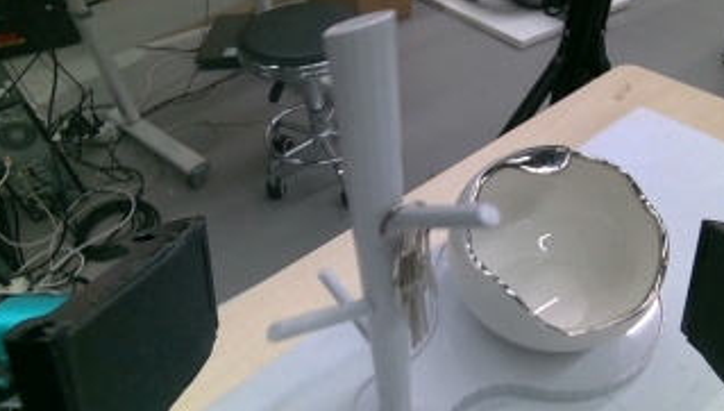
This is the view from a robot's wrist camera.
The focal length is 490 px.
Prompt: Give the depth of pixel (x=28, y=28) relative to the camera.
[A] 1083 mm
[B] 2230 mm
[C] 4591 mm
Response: B

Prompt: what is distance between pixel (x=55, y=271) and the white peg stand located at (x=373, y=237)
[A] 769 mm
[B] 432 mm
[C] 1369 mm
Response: C

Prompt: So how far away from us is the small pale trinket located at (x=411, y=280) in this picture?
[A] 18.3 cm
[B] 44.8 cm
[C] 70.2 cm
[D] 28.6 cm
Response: A

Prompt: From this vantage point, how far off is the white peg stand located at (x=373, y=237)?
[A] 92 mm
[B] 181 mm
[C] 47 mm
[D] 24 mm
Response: B

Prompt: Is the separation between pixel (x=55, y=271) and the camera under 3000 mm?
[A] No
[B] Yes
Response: B

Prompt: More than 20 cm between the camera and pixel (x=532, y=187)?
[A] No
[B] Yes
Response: B

